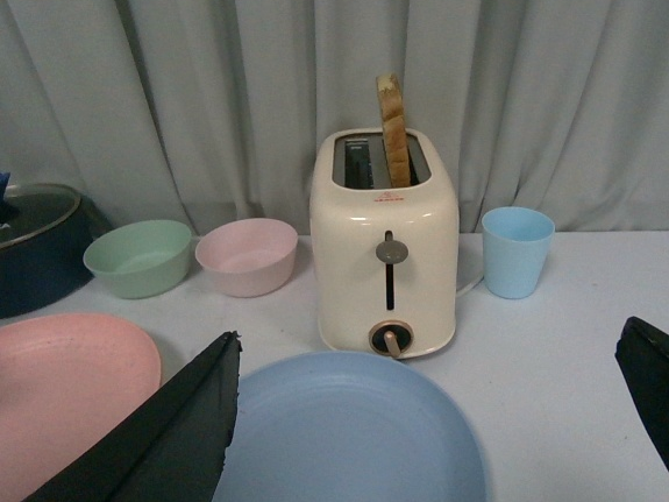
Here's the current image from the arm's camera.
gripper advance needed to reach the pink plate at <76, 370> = 22.9 cm
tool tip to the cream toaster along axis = 23.6 cm
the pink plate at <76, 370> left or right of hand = Left
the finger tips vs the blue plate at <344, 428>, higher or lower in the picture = Higher
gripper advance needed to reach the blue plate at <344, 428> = 16.5 cm
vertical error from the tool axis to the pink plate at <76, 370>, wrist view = Down: 25.9 cm
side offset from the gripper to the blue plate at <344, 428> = Left: 3.1 cm
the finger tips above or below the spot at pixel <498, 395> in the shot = Above
